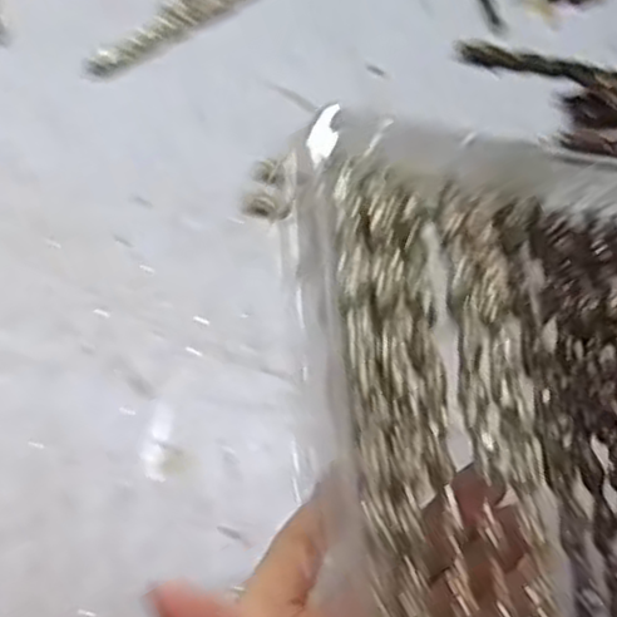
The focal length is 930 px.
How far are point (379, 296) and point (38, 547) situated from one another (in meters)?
0.20

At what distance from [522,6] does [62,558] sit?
429 millimetres

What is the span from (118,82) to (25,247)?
0.12 metres

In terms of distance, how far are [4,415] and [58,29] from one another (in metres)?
0.25

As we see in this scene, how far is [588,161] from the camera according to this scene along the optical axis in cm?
51.9

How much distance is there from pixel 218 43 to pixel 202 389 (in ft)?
0.78

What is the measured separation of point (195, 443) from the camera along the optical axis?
41.0cm

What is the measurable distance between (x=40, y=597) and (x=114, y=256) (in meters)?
0.17

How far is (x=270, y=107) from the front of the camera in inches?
20.90

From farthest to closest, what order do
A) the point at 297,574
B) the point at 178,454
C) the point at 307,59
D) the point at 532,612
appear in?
the point at 307,59
the point at 178,454
the point at 297,574
the point at 532,612

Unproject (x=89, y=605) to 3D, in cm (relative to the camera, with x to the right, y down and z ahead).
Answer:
(-8.6, 11.6, 36.6)

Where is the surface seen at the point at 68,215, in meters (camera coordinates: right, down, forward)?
(-0.122, -0.048, 0.479)

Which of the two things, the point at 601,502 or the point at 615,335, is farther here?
the point at 615,335

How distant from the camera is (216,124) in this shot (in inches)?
20.60

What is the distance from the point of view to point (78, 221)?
0.48m

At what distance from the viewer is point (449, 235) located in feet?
0.96

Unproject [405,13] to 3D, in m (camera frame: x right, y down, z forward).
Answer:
(0.060, -0.183, 0.581)

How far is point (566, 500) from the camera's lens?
0.903ft

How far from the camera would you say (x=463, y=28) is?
1.876ft

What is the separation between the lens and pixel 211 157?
51.0 cm

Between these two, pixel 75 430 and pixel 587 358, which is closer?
pixel 587 358

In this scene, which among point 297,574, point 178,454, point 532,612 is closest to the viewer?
point 532,612

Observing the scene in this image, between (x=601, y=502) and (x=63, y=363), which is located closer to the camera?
(x=601, y=502)
